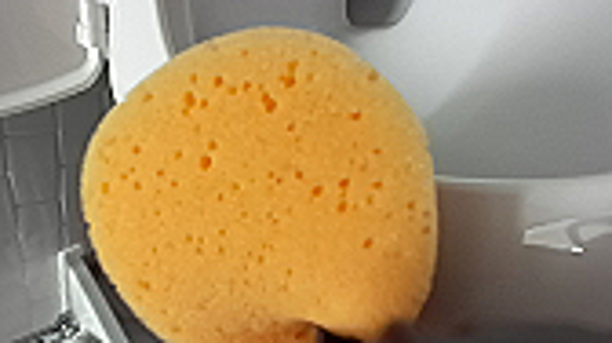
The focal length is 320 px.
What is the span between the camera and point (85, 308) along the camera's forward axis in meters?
0.741

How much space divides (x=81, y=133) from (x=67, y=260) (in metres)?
0.322

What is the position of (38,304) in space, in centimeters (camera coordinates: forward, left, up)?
(79.5, 65.3, -32.8)

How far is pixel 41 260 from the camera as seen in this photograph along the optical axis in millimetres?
735

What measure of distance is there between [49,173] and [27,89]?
1.366 ft

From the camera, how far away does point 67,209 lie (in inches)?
27.89

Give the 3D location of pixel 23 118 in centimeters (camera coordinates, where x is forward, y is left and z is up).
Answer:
(56.1, 48.7, 9.9)

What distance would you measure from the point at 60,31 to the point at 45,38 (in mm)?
16

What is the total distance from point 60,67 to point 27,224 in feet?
1.728

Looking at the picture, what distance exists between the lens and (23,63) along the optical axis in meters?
0.306

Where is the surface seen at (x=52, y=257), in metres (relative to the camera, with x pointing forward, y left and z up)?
(0.749, 0.580, -0.196)

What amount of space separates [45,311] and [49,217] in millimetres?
317

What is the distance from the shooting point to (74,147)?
0.646 meters

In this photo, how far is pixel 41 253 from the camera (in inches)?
28.51

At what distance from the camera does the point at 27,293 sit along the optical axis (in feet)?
2.479

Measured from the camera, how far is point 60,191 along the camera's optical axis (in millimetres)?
675

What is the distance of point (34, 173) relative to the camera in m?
0.621

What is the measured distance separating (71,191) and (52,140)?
13.4 centimetres
